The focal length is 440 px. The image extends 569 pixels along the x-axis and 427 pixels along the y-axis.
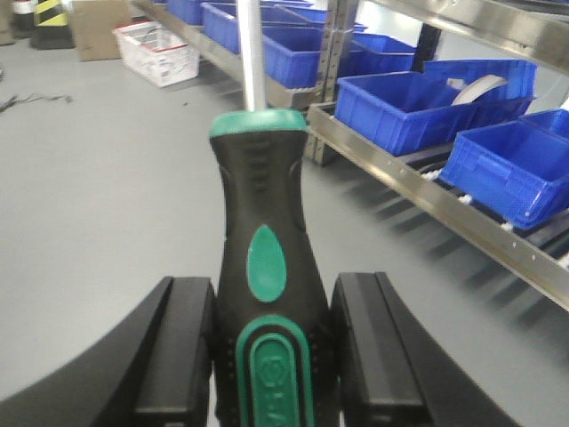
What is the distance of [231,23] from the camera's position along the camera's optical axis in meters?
2.074

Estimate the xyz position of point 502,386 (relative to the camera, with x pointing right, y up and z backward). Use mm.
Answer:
(653, -550, -1266)

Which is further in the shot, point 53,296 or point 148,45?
point 148,45

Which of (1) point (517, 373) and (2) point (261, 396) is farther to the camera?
(1) point (517, 373)

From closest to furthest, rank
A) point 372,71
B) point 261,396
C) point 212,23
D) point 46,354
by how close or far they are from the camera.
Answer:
point 261,396 → point 46,354 → point 372,71 → point 212,23

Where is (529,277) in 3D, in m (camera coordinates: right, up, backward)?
(0.695, -0.228, -1.208)

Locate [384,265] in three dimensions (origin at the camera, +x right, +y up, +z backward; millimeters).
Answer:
(401, -259, -1601)

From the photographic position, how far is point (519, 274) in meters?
1.228

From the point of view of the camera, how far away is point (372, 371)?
0.270 feet

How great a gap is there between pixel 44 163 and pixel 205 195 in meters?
0.745

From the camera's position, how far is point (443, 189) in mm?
1464

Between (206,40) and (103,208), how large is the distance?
1.073 metres

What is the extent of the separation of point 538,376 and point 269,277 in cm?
151.1

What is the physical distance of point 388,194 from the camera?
76.26 inches

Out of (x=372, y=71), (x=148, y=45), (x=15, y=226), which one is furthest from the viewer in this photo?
(x=148, y=45)

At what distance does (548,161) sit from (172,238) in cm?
138.2

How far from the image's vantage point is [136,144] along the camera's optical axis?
213.0 centimetres

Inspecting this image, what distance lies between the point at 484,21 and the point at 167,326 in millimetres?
1207

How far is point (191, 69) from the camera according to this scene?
8.919 ft

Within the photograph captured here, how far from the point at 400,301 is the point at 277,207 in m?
0.038

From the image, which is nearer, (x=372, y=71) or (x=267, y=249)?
(x=267, y=249)

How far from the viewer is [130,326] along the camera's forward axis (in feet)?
0.306

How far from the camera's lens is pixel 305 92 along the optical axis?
1.864 meters
